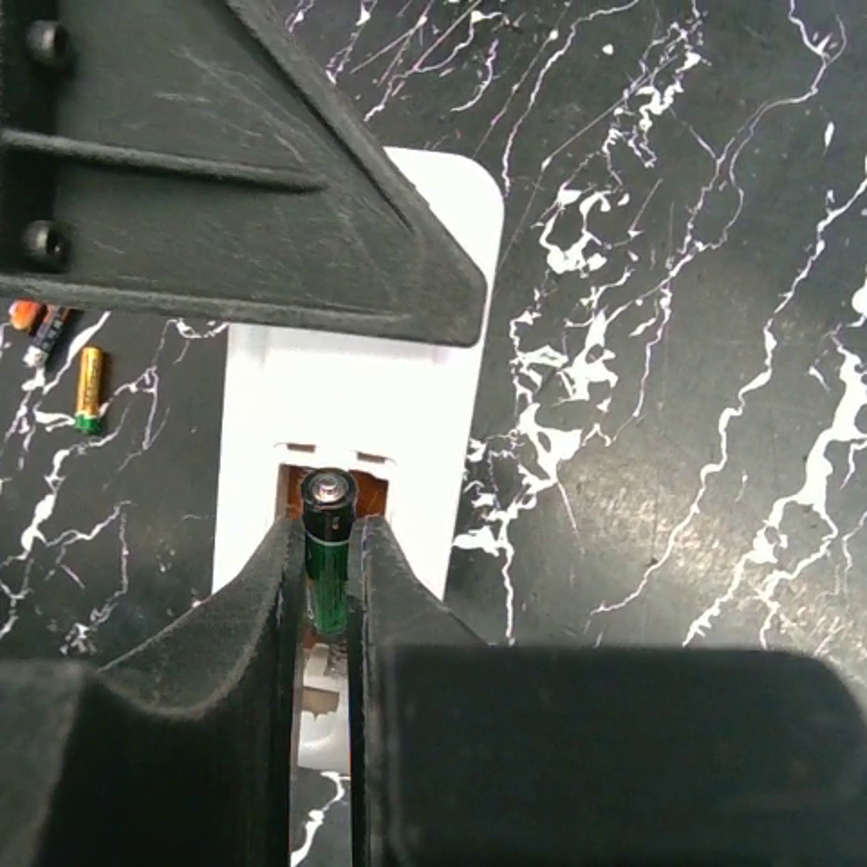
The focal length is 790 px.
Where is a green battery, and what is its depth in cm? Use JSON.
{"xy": [329, 492], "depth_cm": 13.7}
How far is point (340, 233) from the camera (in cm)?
12.9
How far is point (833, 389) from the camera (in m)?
0.31
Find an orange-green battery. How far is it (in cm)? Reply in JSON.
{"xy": [91, 360], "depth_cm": 38.7}
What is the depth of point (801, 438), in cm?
30.5
